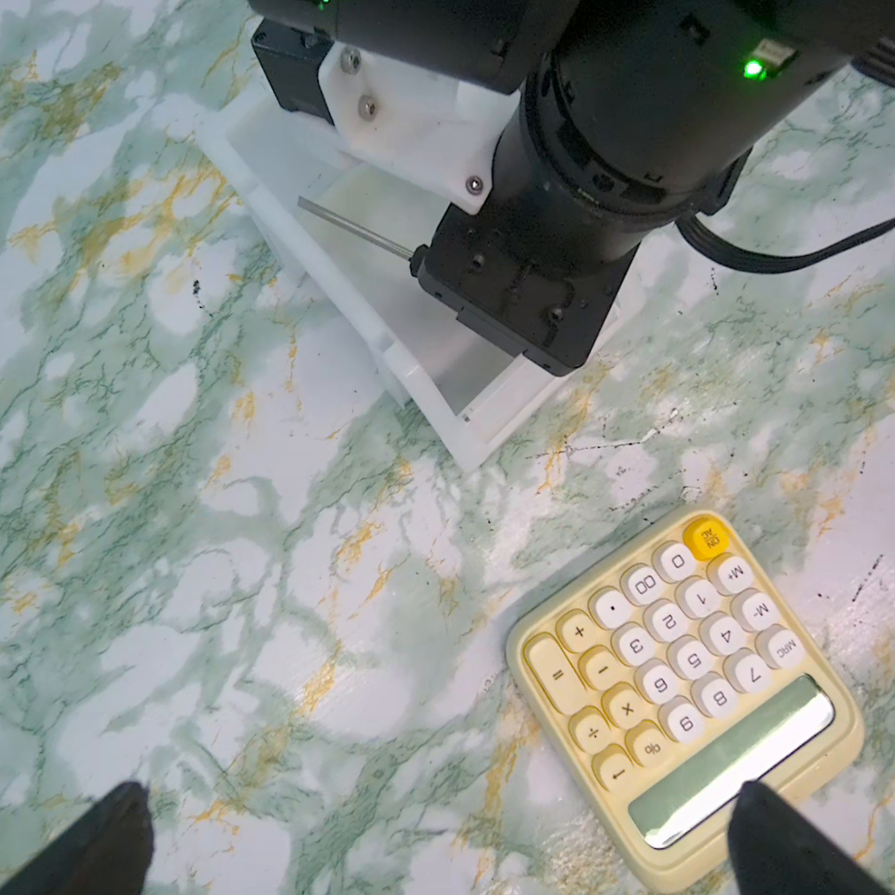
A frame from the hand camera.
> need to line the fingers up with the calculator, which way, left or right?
right
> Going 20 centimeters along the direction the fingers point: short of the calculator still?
no
